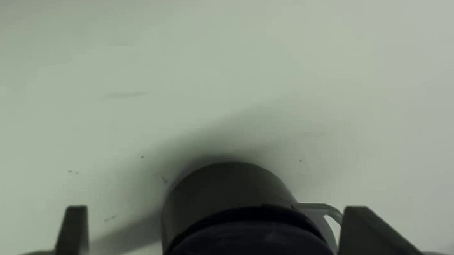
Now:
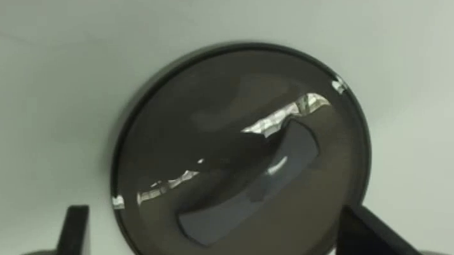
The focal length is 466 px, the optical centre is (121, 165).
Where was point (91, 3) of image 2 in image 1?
out of view
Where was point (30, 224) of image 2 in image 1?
[172, 64]
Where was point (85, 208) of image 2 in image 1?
on the gripper
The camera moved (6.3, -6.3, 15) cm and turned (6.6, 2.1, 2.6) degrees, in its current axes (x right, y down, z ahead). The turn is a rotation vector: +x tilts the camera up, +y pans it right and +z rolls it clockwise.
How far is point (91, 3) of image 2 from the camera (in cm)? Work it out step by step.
In image 1: out of view, so can't triangulate
Depth by eye ~ 18.2 cm
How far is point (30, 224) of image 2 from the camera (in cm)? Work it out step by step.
In image 1: (172, 64)
Lens distortion: small
With the camera's turn undone = (172, 64) rotated by (-6.6, -2.1, -2.6) degrees = (151, 118)
Parallax in x = 151 - 30 = 121 px
Pixels from centre = 151 - 121 = 30 px
Depth = (focal length * move right - pixels from centre * move ahead) / parallax = (466 * 6.3 - 30 * 15) / 121 = (2935.8 - 450) / 121 = 2485.8 / 121 = 20.5 cm
